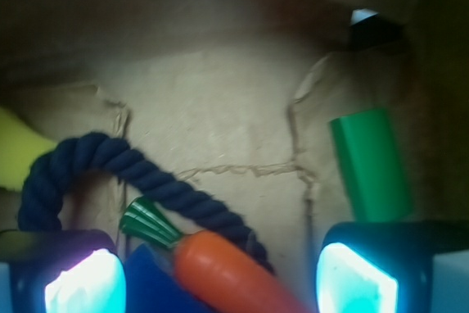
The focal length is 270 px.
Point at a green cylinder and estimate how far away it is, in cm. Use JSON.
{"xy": [370, 165], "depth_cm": 14.4}
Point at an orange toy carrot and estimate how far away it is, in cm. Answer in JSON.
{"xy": [241, 280], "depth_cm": 11.9}
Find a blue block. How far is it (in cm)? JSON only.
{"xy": [167, 306], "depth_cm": 11.7}
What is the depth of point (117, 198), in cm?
14.4
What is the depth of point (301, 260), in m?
0.15
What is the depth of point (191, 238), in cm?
12.8
